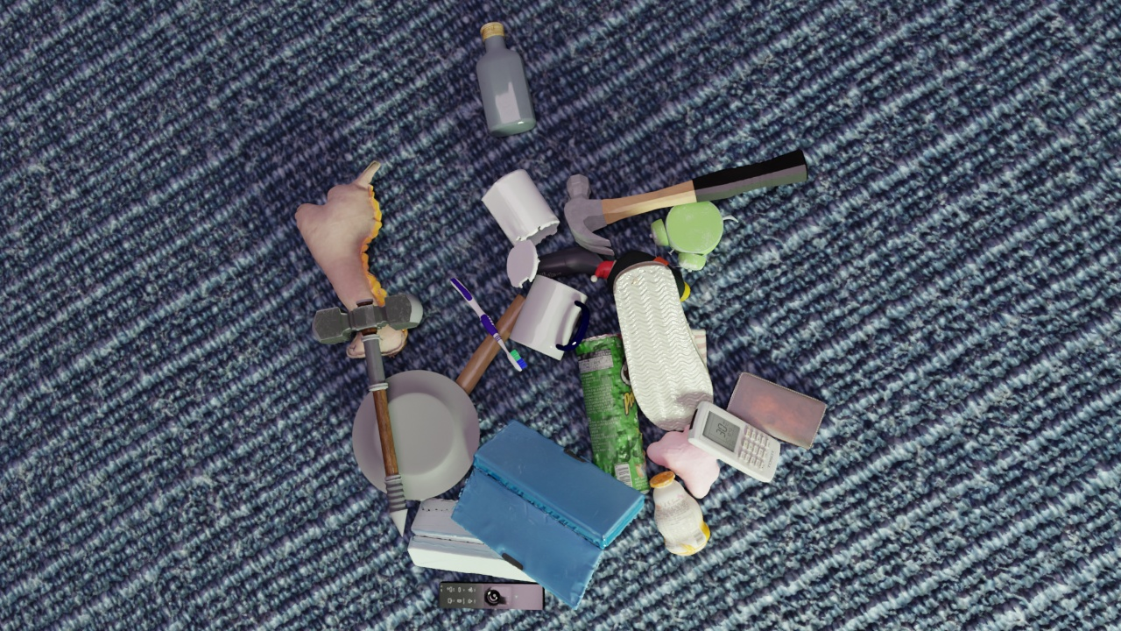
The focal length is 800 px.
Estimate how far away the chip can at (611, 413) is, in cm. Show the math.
Opposite edges: (603, 334), (627, 486)
Physical size across the view ≈ 21.0 cm
Size in the image = √((627 − 603)² + (486 − 334)²) = 154 px
Distance from the camera = focal length × physical size / size in the image = 800 × 21.0 / 154 = 109.1 cm
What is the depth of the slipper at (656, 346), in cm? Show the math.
Opposite edges: (629, 266), (687, 427)
Physical size across the view ≈ 22.8 cm
Size in the image = √((687 − 629)² + (427 − 266)²) = 171 px
Distance from the camera = focal length × physical size / size in the image = 800 × 22.8 / 171 = 106.7 cm
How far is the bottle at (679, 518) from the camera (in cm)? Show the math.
Opposite edges: (660, 473), (693, 554)
Physical size across the view ≈ 11.8 cm
Size in the image = √((693 − 660)² + (554 − 473)²) = 87 px
Distance from the camera = focal length × physical size / size in the image = 800 × 11.8 / 87 = 108.5 cm
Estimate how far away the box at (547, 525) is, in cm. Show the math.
Opposite edges: (474, 454), (610, 544)
Physical size across the view ≈ 21.2 cm
Size in the image = √((610 − 474)² + (544 − 454)²) = 163 px
Distance from the camera = focal length × physical size / size in the image = 800 × 21.2 / 163 = 104.0 cm
